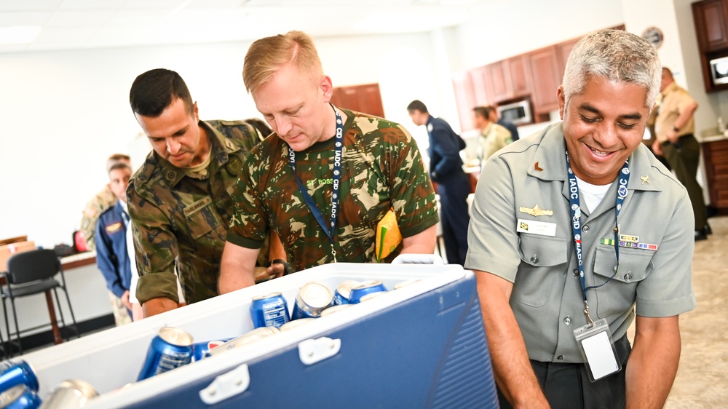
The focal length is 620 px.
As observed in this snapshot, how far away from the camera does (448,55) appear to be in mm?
10875

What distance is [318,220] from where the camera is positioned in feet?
5.43

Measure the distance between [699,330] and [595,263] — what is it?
8.66 feet

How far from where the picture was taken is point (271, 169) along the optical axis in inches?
67.3

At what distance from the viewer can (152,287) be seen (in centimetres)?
179

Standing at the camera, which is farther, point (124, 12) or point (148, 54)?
point (148, 54)

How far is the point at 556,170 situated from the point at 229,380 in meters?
1.03

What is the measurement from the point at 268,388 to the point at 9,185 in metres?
7.77

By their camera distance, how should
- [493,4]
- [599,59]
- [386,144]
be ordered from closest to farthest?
[599,59] < [386,144] < [493,4]

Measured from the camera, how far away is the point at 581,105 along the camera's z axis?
1350 mm

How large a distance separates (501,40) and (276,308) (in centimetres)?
962

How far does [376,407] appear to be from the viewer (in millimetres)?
850

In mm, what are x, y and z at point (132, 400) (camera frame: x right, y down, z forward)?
(-260, 220, 690)

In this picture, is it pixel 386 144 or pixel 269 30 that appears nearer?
pixel 386 144

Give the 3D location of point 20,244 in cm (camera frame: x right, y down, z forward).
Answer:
(-358, 42, 641)

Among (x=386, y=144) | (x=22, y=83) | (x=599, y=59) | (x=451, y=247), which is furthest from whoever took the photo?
(x=22, y=83)

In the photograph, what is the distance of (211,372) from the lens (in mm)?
723

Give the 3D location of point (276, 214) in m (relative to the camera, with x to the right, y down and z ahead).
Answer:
(-0.24, 0.03, 1.71)

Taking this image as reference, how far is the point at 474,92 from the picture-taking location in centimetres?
1020

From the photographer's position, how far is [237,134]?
2.13 m

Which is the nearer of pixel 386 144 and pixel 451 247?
pixel 386 144

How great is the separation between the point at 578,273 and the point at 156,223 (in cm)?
127

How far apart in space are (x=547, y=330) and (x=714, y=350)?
2.34m
